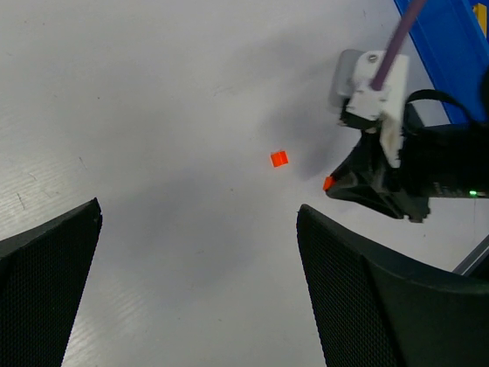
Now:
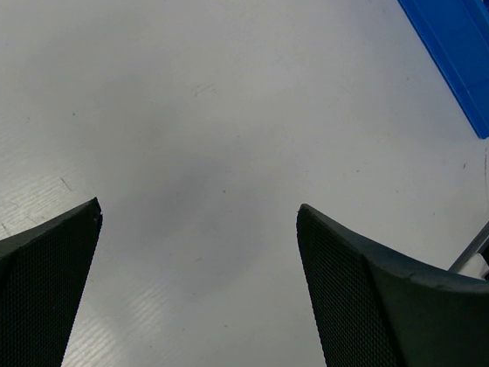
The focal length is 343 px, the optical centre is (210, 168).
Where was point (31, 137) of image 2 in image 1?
[56, 114]
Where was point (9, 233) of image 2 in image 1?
[22, 207]
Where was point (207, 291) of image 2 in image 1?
[206, 283]
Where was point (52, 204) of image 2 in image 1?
[68, 180]
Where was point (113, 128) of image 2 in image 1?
[134, 116]
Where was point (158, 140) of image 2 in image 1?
[175, 132]
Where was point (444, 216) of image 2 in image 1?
[435, 238]
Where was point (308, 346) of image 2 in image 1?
[297, 349]
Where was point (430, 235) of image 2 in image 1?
[420, 255]
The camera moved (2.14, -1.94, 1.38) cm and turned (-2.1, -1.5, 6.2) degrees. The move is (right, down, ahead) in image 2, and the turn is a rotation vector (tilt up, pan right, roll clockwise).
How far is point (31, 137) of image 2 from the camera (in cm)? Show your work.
In image 1: (56, 114)
Lens distortion: small
With the camera's turn undone = (56, 114) rotated by (2.1, 1.5, -6.2) degrees = (60, 118)
Disparity in x = 60 - 31 = 29 px
Pixels from centre = 60 - 210 = -150 px
Depth = (focal length · move right - pixels from centre · move ahead) / disparity = (343 · 2.14 - (-150) · 1.38) / 29 = (734.02 - (-207)) / 29 = 941.02 / 29 = 32.4 cm
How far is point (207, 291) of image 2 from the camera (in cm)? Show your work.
In image 1: (206, 283)
Lens distortion: small
With the camera's turn undone = (206, 283) rotated by (2.1, 1.5, -6.2) degrees = (227, 269)
Disparity in y = 269 - 291 = -22 px
Pixels from centre = 269 - 168 = 101 px
Depth = (focal length · move down - pixels from centre · move ahead) / disparity = (343 · (-1.94) - 101 · 1.38) / (-22) = (-665.42 - 139.38) / (-22) = -804.8 / (-22) = 36.6 cm
